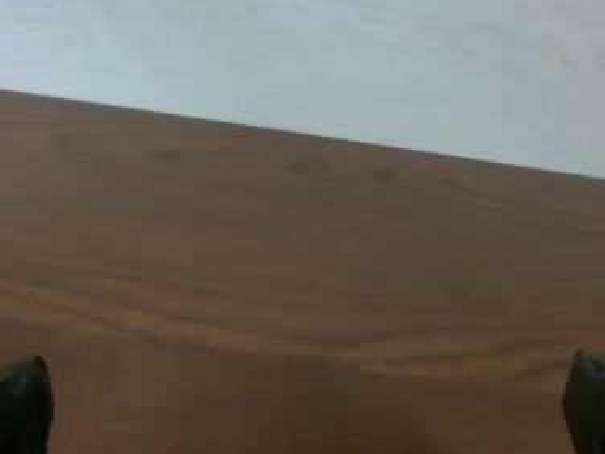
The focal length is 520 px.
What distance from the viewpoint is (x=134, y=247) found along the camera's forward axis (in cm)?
39.1

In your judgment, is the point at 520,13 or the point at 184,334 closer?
the point at 184,334

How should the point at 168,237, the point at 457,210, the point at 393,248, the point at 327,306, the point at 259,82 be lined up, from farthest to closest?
the point at 259,82, the point at 457,210, the point at 393,248, the point at 168,237, the point at 327,306

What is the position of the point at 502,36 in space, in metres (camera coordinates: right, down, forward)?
(0.212, -0.202, 0.541)

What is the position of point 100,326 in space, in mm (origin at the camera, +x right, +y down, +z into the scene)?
(-124, 61, 323)

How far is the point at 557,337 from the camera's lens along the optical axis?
0.38 metres

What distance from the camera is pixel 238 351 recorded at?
0.32 metres

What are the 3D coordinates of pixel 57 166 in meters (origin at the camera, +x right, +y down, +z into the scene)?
(-0.222, -0.055, 0.469)

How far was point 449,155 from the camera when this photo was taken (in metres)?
0.62

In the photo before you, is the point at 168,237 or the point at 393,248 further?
the point at 393,248

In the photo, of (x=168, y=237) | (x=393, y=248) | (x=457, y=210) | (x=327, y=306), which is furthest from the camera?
(x=457, y=210)

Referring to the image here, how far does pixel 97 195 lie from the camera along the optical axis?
1.448 ft

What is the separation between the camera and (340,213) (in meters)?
0.47

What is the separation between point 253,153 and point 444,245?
0.22m

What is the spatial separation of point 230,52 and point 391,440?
0.43 meters

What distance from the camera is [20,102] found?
1.876 ft

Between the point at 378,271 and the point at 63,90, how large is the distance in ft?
1.40

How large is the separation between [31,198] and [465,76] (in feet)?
1.47

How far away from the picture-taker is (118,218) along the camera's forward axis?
41.9cm

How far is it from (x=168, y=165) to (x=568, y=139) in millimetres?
452

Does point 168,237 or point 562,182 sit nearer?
point 168,237

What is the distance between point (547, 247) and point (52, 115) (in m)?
0.52

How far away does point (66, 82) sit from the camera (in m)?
0.59
